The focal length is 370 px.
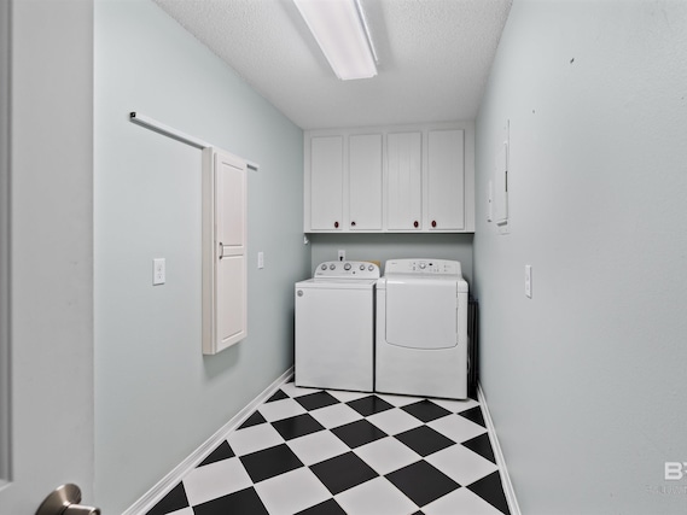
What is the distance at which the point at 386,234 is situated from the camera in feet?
11.8

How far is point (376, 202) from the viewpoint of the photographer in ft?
11.1

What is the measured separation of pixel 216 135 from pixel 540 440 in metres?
2.09

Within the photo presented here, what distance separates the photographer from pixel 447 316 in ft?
8.86

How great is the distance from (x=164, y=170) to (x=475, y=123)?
2539mm

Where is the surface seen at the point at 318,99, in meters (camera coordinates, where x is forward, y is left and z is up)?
(2.73, 0.18, 1.17)

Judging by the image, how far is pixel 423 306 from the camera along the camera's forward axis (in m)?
2.74

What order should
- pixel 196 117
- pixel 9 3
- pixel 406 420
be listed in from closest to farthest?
pixel 9 3 < pixel 196 117 < pixel 406 420

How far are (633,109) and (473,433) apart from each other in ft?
6.87

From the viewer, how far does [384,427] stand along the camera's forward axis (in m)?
2.31

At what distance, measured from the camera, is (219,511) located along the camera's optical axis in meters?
1.60

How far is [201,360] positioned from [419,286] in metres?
1.57

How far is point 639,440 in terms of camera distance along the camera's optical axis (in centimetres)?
59

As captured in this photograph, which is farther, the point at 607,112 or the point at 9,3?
the point at 607,112

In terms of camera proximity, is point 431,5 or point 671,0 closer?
point 671,0

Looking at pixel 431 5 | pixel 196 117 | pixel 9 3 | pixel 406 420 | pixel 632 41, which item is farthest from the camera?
pixel 406 420

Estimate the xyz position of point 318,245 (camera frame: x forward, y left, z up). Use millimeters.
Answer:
(3762, 253, 125)

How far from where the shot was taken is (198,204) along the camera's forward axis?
1957 millimetres

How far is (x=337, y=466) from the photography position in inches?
74.7

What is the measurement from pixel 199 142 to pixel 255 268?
93 centimetres

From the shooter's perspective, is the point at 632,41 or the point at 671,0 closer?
the point at 671,0

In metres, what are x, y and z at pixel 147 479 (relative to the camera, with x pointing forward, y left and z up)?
(1.65, 0.86, -0.98)

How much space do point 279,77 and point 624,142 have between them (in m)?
2.19
